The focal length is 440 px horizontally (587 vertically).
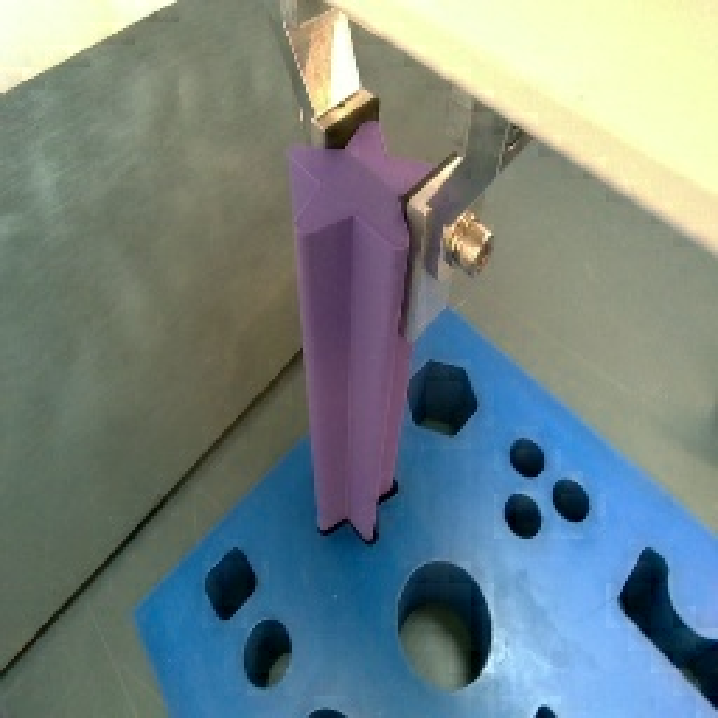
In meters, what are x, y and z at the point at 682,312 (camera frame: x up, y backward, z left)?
(0.029, -0.345, -0.264)

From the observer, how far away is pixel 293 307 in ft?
1.132

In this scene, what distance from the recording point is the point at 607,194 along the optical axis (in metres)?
0.423

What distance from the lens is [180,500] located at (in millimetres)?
299

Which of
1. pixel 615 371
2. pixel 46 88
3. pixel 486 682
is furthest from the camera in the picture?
pixel 615 371

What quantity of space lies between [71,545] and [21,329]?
10.2 cm

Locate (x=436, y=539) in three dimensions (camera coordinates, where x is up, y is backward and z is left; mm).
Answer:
(-67, -220, -43)

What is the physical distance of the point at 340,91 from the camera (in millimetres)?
126

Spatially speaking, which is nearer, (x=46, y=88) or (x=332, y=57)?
(x=332, y=57)

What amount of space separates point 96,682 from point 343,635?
0.153m

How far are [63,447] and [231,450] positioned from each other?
4.06 inches

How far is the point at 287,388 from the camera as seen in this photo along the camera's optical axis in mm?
339

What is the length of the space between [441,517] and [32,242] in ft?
0.876

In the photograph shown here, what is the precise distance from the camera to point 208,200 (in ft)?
1.031

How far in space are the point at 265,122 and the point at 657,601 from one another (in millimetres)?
335

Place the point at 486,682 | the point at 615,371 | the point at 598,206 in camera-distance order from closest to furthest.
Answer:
the point at 486,682 → the point at 615,371 → the point at 598,206

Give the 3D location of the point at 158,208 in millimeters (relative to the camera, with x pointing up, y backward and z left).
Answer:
(78, -297, 131)

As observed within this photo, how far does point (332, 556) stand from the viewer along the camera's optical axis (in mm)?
221

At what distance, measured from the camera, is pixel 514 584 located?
207 millimetres

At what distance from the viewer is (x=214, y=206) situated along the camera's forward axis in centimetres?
31.6

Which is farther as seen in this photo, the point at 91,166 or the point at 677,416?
the point at 677,416

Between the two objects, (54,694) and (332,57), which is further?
(54,694)

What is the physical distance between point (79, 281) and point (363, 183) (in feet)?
0.764
